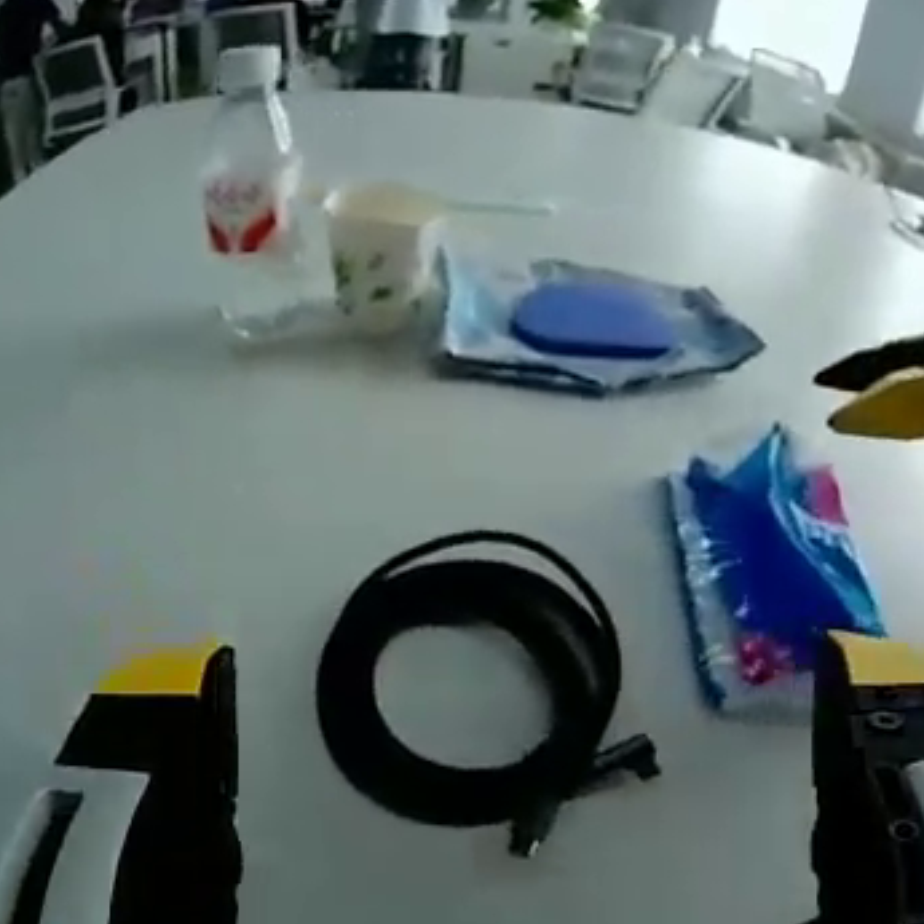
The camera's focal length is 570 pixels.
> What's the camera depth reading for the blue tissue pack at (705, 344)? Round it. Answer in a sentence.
The distance between the camera and the blue tissue pack at (705, 344) comes out to 0.37 m.
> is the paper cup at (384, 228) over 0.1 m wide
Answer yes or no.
no
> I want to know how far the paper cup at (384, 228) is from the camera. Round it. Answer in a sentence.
Looking through the camera, the paper cup at (384, 228) is about 0.29 m away.
